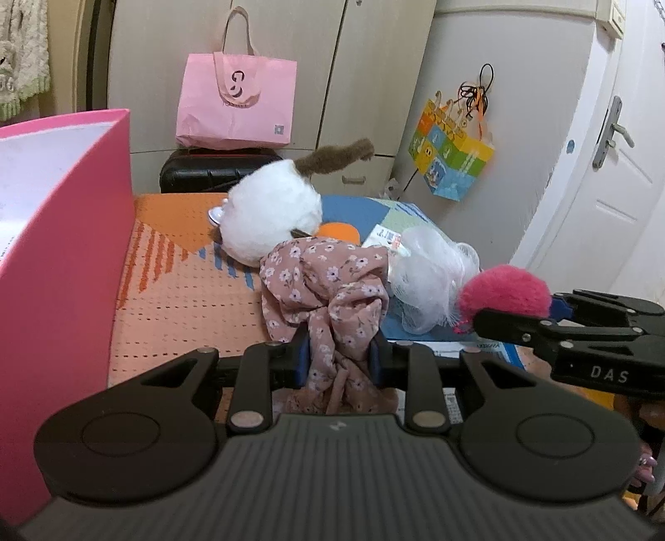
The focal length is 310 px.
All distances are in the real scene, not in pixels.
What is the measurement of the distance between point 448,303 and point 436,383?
12.7 cm

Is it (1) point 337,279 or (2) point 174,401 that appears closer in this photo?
(2) point 174,401

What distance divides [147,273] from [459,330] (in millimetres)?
231

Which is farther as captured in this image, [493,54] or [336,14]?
[336,14]

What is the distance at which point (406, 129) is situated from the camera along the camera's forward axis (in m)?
1.110

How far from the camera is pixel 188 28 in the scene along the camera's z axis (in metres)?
0.614

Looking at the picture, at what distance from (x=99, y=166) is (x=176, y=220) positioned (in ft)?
0.452

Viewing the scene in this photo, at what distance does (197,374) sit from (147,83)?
927mm

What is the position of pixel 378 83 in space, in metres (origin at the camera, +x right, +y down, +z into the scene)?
(0.149, -0.601, 0.953)

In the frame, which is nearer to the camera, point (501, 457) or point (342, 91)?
point (501, 457)

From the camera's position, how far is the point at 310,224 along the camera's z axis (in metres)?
0.224

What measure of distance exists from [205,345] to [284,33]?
35.91 inches

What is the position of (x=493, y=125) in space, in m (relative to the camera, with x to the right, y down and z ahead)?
(0.436, -0.363, 0.725)

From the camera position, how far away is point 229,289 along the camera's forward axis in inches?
8.60

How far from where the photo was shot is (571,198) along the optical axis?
635 millimetres

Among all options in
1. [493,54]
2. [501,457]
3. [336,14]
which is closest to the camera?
[501,457]

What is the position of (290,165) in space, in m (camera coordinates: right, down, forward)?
(-0.033, -0.067, 0.219)

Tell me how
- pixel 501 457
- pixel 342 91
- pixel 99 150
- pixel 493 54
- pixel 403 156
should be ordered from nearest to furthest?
pixel 501 457, pixel 99 150, pixel 493 54, pixel 342 91, pixel 403 156

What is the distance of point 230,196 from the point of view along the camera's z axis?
0.218 metres

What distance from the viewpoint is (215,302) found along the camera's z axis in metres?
0.204

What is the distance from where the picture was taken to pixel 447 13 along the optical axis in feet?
2.688

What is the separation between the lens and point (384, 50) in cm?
88.0

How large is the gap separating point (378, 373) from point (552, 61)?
2.739 feet
